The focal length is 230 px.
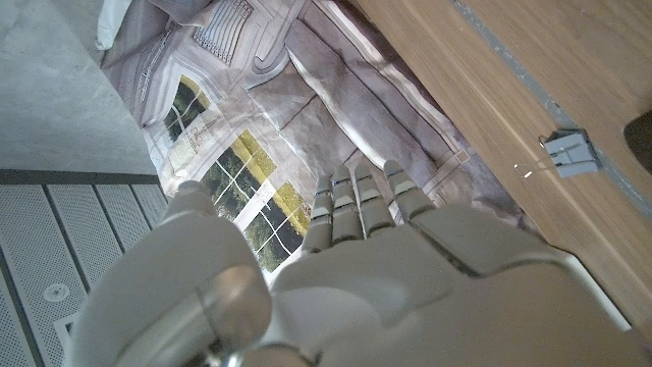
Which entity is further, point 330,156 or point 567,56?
point 330,156

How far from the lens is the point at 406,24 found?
45.6 centimetres

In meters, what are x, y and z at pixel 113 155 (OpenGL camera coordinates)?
(-1.235, 0.182, -1.358)

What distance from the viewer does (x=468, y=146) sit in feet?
1.779

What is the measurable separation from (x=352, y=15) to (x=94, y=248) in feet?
5.019

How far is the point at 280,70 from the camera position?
70.9cm

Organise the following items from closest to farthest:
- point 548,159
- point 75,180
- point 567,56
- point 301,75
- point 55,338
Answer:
point 567,56
point 548,159
point 301,75
point 55,338
point 75,180

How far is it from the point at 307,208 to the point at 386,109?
32.5 centimetres

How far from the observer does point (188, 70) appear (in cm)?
76.8

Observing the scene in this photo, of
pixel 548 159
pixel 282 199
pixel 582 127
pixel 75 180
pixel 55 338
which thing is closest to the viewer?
pixel 582 127

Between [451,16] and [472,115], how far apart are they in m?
0.184

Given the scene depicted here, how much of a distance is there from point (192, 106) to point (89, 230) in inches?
38.51

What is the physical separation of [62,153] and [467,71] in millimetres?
1728

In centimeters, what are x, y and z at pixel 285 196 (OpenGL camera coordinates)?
(-9.6, -1.9, -62.2)

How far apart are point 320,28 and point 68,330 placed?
56.26 inches

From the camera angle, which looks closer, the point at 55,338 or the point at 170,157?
the point at 170,157

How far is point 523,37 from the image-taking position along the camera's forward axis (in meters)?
0.251

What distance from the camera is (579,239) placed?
38.1 centimetres

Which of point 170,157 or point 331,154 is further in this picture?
point 170,157

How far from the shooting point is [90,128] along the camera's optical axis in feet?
3.751

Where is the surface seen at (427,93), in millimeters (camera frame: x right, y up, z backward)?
(273, 225, -585)

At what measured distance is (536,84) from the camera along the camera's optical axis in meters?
0.273

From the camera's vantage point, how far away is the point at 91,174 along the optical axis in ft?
4.414
